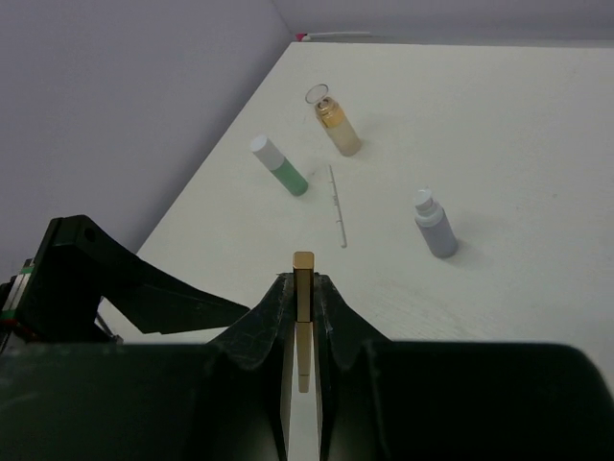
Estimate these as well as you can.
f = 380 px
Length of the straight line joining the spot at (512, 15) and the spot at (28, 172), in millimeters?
779 mm.

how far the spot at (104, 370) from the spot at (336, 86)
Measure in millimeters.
709 mm.

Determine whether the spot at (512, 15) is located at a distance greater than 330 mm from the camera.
Yes.

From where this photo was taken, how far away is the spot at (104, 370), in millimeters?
33 mm.

